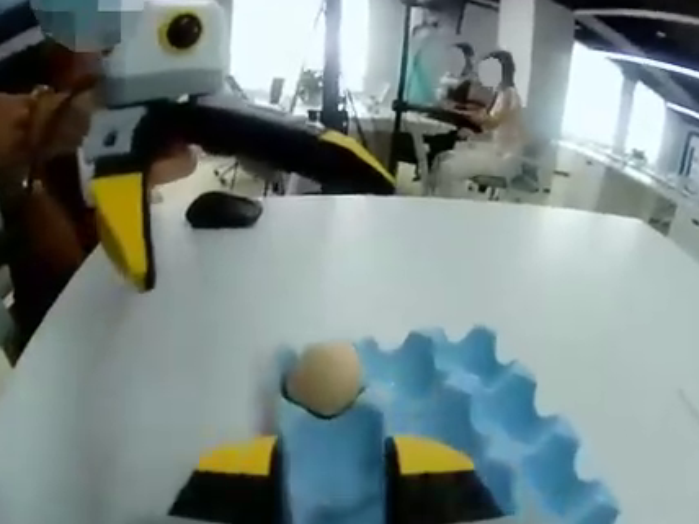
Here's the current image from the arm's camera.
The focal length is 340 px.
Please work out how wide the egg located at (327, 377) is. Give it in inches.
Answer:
1.5 inches wide.
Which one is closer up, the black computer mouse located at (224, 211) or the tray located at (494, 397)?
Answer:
Going with the tray.
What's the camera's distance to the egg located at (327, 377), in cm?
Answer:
It's about 15.7 centimeters away.
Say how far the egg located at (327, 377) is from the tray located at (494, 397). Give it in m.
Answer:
0.099 meters
